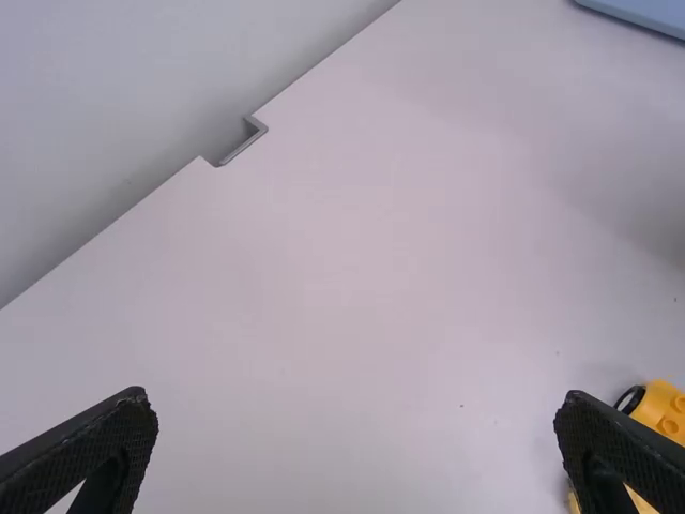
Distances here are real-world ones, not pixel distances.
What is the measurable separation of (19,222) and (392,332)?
0.32 meters

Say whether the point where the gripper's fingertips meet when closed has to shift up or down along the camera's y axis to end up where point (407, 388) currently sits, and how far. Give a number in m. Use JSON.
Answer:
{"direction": "down", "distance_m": 0.051}

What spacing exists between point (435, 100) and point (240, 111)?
202mm

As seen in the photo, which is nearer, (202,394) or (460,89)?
(202,394)

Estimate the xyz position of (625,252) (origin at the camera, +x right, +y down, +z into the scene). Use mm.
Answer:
(205, -7, 310)

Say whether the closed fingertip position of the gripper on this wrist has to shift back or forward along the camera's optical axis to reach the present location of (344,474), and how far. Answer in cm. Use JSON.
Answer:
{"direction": "forward", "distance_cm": 16.6}

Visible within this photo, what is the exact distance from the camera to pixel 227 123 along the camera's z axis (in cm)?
43.5

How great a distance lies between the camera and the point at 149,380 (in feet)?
0.99

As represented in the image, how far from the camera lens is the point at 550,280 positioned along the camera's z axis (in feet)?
1.00

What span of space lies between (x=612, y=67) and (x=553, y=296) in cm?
25.5

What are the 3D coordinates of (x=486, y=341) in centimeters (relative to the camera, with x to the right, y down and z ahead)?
(9.4, 5.6, 29.0)

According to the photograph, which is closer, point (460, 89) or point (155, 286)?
point (155, 286)

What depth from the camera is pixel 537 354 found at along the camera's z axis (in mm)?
282

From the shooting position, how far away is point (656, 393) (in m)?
0.24

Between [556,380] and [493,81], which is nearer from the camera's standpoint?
[556,380]

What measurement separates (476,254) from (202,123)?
294 mm

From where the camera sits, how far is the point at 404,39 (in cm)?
45.2

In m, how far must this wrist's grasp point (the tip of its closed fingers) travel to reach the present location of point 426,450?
0.19

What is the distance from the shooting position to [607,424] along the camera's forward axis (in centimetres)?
7.7

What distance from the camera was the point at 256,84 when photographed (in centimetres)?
43.8

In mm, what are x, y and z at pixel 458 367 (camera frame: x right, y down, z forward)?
(73, 73, 284)

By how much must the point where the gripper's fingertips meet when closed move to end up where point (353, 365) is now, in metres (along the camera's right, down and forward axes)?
(0.001, 0.039, 0.197)

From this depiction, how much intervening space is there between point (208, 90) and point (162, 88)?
4.6 cm

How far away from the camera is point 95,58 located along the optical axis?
318 mm

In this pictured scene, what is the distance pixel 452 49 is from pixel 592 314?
0.30 metres

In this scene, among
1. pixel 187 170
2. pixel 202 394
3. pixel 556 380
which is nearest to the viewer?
pixel 556 380

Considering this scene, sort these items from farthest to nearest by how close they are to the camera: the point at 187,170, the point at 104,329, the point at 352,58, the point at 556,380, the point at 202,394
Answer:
the point at 352,58 > the point at 187,170 > the point at 104,329 > the point at 202,394 > the point at 556,380
